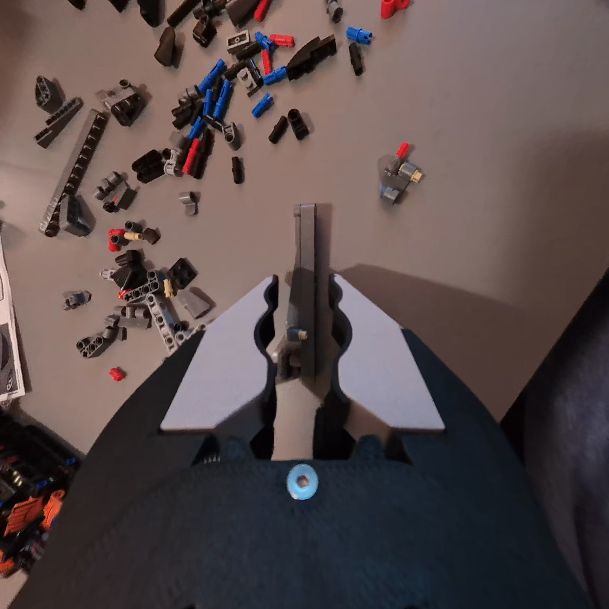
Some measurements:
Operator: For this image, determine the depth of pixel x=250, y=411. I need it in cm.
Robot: I'd estimate 6.8cm.
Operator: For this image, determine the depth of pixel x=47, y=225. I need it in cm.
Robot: I'd estimate 19.7cm.
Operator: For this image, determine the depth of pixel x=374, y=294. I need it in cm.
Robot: I'd estimate 14.9cm.
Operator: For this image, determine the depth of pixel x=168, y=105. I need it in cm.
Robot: I'd estimate 18.1cm.
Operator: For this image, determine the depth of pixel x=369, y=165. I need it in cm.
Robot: I'd estimate 15.0cm.
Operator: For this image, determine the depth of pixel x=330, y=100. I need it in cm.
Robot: I'd estimate 15.5cm.
